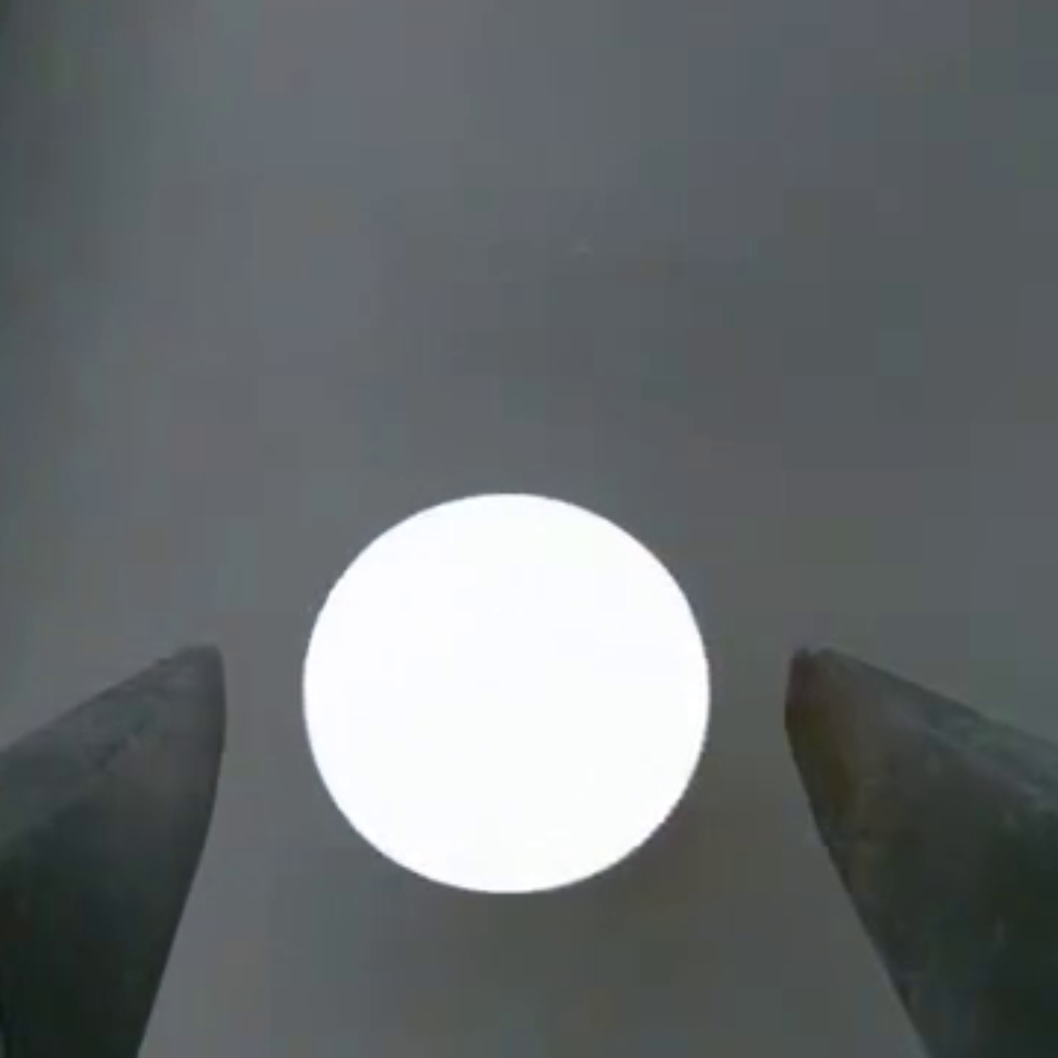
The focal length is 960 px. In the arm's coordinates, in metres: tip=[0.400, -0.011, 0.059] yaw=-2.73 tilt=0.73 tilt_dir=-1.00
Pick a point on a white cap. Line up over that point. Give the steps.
White cap: pixel (504, 692)
Going straight down, the gripper lands at: (501, 704)
Offset right in the image ≈ 0.000 m
Offset up in the image ≈ 0.001 m
Image right, in the arm's axes = (cos(yaw), sin(yaw)) = (cos(-2.73), sin(-2.73)) = (-0.916, -0.400)
Image up, in the arm's axes = (-sin(yaw), cos(yaw)) = (0.400, -0.916)
Move = offset right * image right + offset up * image up = 0.000 * (-0.916, -0.400) + 0.001 * (0.400, -0.916) = (0.000, -0.001) m
Target = tip + move = (0.400, -0.011) + (0.000, -0.001) = (0.400, -0.012) m
Length of the move = sqrt(0.000^2 + (-0.001)^2) = 0.001 m
Lined up to begin with (within 0.02 m)? 0.001 < 0.02, so yes
